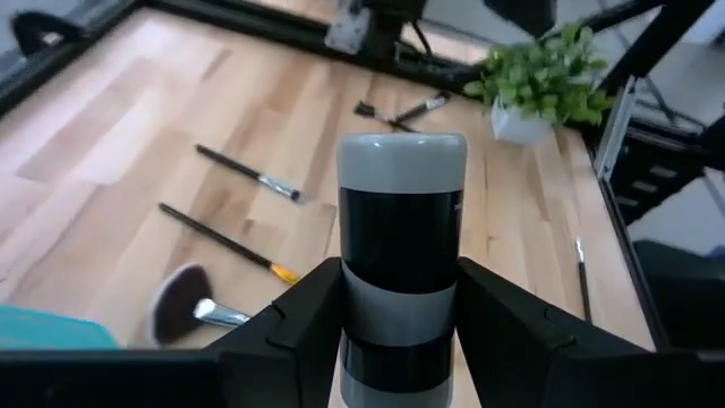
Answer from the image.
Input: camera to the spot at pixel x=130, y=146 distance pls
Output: About 393 millimeters
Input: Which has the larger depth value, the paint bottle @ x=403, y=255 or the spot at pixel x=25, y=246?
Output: The spot at pixel x=25, y=246
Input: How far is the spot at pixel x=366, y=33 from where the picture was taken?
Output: About 546 millimeters
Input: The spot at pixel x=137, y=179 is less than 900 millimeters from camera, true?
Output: Yes
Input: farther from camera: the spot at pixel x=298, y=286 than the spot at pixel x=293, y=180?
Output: No
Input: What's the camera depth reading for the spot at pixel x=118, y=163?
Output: About 377 millimeters
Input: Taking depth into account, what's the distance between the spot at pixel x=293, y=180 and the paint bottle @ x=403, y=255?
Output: About 345 millimeters
